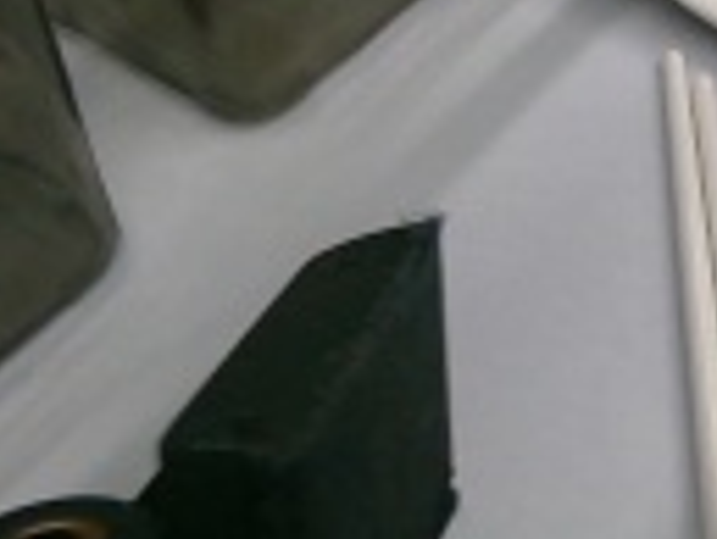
point (97, 402) distance from lens = 7.4 inches
point (469, 397) camera range = 7.1 inches
point (358, 102) distance from lens = 8.6 inches
d(point (358, 102), point (86, 80)) = 1.8 inches
point (163, 63) depth (from camera) = 8.4 inches
point (358, 297) distance to camera = 3.5 inches
